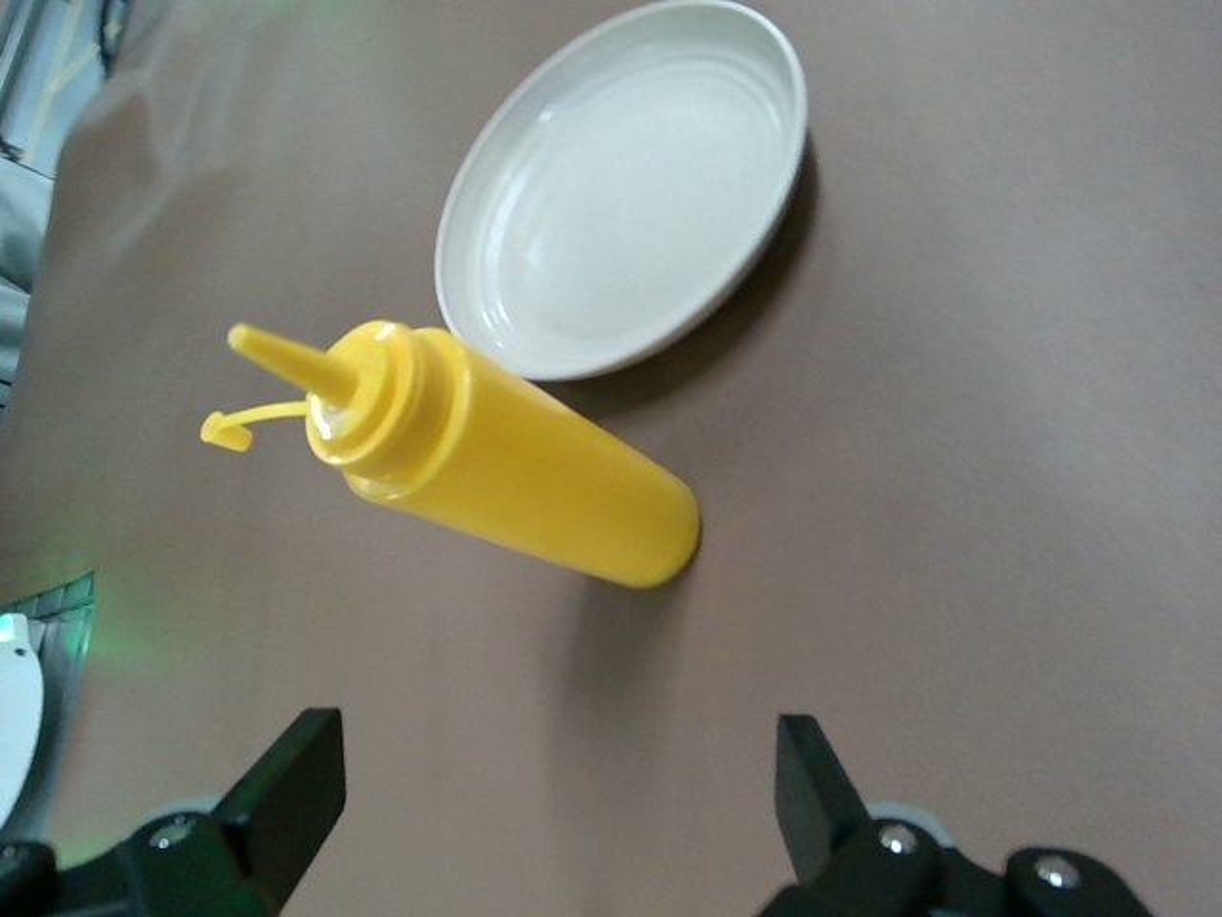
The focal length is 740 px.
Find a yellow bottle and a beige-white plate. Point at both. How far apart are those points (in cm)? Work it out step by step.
Yellow bottle: pixel (508, 469), depth ≈ 19.7 cm
Beige-white plate: pixel (623, 184), depth ≈ 36.1 cm
Gap in the image plane ≈ 14.1 cm
Depth gap = 36.1 - 19.7 = 16.4 cm
Total distance = sqrt(gap in the image plane^2 + depth gap^2) = sqrt(14.1^2 + 16.4^2) = 21.6 cm
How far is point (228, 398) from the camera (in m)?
0.509
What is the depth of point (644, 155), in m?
0.359
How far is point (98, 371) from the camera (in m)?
0.641
